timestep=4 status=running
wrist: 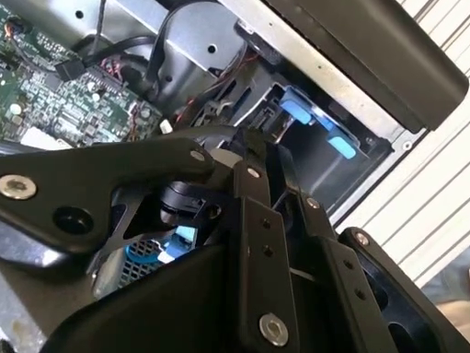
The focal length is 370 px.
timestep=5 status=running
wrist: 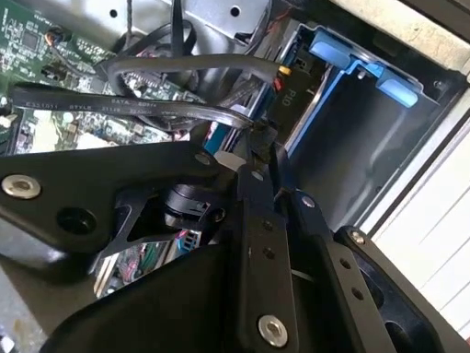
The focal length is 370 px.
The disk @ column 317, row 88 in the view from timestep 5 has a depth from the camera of 6 in.
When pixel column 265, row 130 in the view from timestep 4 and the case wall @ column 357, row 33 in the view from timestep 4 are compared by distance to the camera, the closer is the case wall @ column 357, row 33 in the view from timestep 4.
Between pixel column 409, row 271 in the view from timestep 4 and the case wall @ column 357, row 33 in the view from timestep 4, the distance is 15 in.
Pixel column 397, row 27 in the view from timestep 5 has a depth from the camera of 5 in.
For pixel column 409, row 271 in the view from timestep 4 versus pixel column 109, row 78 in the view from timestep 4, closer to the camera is pixel column 109, row 78 in the view from timestep 4.
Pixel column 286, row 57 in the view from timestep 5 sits 6 in from the camera.
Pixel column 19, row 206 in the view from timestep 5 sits 3 in from the camera.
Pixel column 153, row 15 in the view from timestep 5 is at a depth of 11 in.
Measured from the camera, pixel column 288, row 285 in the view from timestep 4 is 3 in away.
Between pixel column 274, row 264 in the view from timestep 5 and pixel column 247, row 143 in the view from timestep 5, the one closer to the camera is pixel column 274, row 264 in the view from timestep 5.
